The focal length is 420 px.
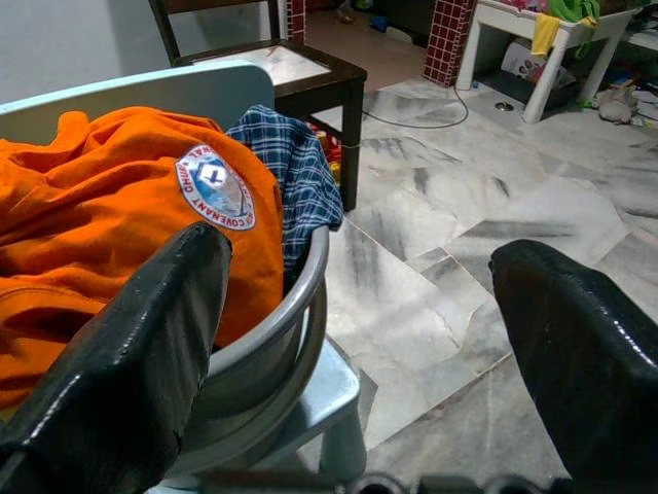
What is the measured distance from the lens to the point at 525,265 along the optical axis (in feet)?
0.287

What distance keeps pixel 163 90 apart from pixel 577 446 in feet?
1.763

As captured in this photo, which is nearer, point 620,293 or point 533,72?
point 620,293

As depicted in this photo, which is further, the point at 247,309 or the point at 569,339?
the point at 247,309

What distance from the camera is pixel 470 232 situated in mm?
1216

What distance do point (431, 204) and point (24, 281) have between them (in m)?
1.180

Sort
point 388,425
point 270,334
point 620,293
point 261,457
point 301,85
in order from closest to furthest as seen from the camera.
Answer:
point 620,293
point 270,334
point 261,457
point 388,425
point 301,85

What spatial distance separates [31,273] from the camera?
261mm

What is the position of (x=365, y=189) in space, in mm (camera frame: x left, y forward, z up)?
(-115, 1350, 178)

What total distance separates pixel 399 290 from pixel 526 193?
2.019ft

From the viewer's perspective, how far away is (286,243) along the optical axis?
0.390m

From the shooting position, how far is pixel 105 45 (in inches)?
42.69

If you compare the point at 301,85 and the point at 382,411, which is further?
the point at 301,85

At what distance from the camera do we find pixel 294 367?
1.403ft

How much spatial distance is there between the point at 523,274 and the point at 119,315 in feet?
0.253

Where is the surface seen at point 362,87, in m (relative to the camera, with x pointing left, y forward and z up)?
(-0.082, 1.047, 0.396)

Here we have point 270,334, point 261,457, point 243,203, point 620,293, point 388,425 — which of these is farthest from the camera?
point 388,425

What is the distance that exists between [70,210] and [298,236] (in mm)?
180

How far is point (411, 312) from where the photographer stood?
101.4 centimetres

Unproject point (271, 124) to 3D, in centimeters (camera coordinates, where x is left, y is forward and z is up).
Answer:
(6.0, 42.7, 12.4)

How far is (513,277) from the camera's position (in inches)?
3.64

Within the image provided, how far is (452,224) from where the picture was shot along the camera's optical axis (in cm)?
123.7

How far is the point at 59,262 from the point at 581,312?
0.291 meters
